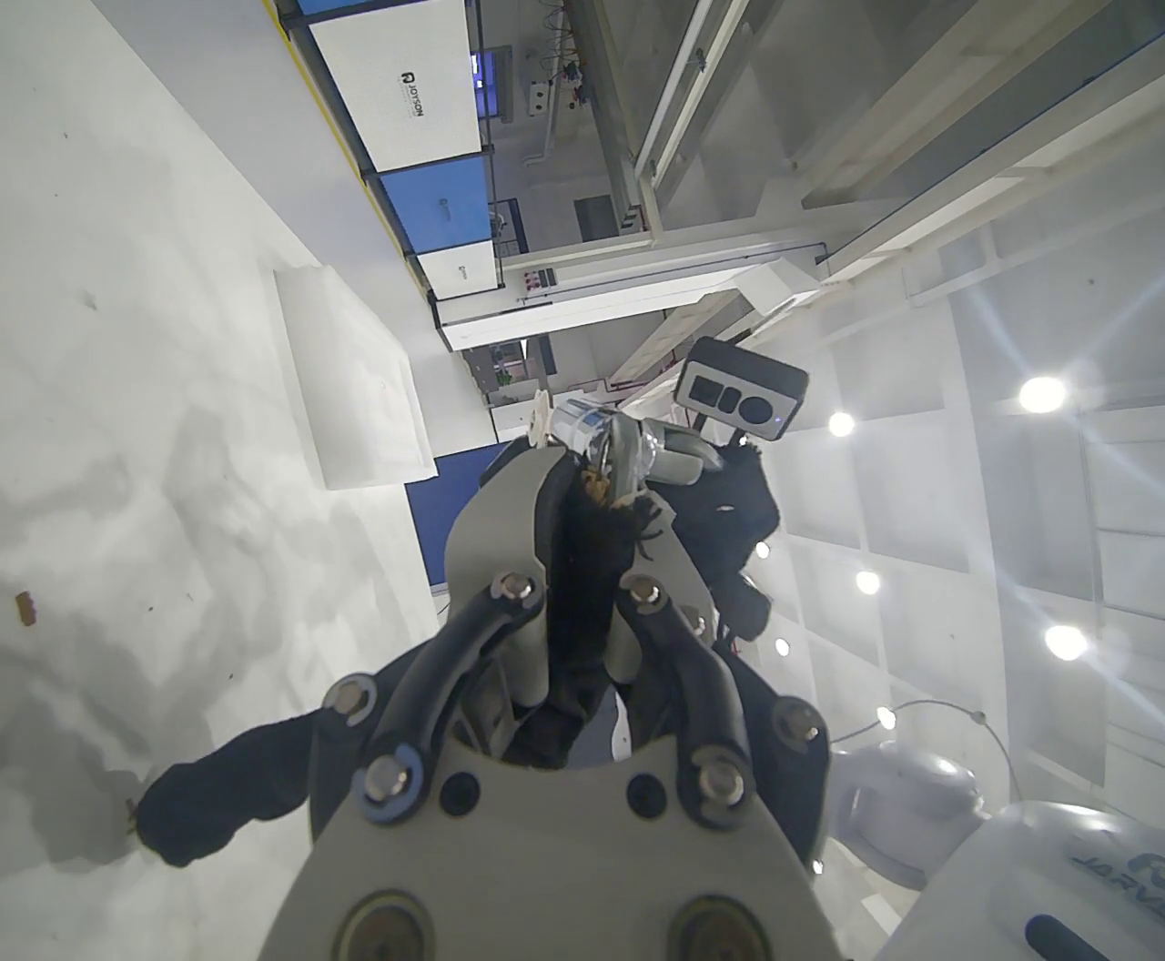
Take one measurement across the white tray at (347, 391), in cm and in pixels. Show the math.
Physical span ≈ 20.6 cm
Edge pixels: (327, 266), (382, 485)
Span in pixels = √((382 - 327)² + (485 - 266)²) = 226 px
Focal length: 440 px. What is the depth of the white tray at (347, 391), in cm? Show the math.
Distance = focal length · physical span / span in pixels = 440 · 20.6 / 226 = 40.1 cm
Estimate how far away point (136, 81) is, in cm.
22.3
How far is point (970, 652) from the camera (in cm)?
371.4
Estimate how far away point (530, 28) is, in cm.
462.2
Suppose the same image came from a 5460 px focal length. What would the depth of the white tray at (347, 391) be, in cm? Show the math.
Distance = focal length · physical span / span in pixels = 5460 · 20.6 / 226 = 497.7 cm
